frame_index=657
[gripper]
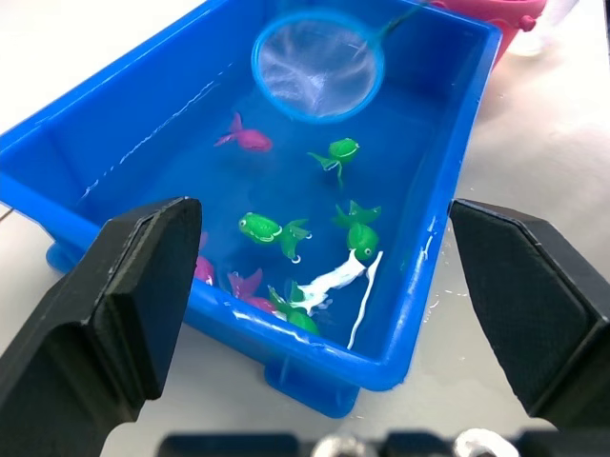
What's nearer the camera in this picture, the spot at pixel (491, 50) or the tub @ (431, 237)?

the tub @ (431, 237)

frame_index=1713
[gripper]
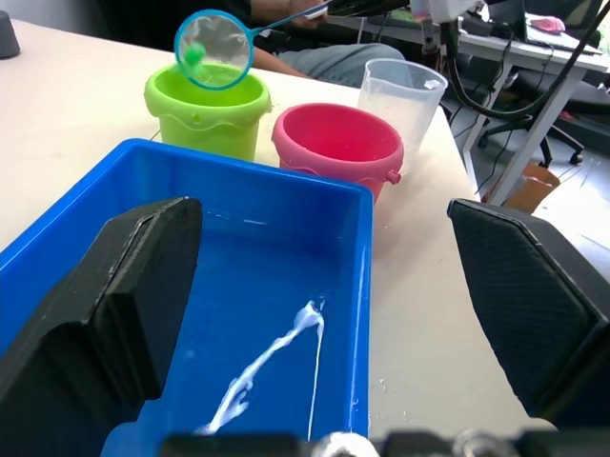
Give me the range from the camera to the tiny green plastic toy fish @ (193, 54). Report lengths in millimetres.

347 mm

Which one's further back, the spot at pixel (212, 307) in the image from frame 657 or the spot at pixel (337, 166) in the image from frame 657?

the spot at pixel (337, 166) in the image from frame 657

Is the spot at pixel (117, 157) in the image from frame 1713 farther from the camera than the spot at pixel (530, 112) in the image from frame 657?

no

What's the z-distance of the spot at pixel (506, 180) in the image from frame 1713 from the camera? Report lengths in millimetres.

1269 mm

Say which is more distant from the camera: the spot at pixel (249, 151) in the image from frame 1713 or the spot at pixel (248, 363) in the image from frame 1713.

the spot at pixel (249, 151) in the image from frame 1713

